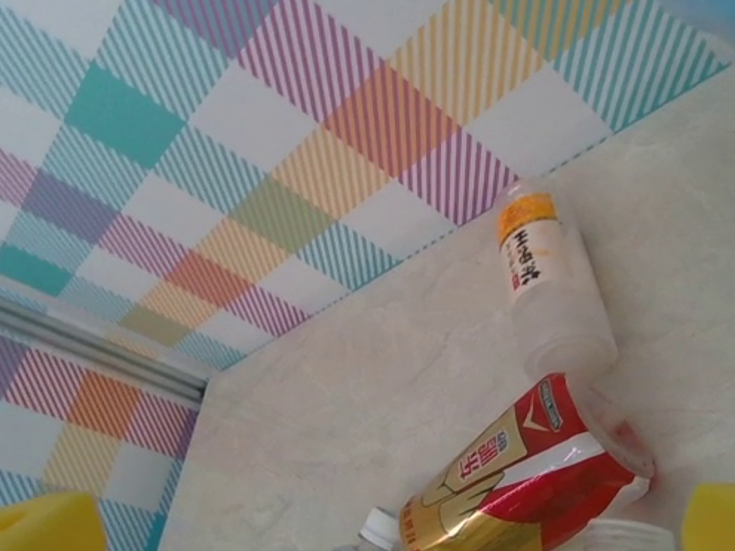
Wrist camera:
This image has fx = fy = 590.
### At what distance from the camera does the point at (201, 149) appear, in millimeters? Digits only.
560

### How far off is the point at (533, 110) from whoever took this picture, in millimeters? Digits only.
472

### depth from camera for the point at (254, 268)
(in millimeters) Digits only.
703

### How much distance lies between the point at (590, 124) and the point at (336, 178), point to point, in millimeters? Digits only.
232

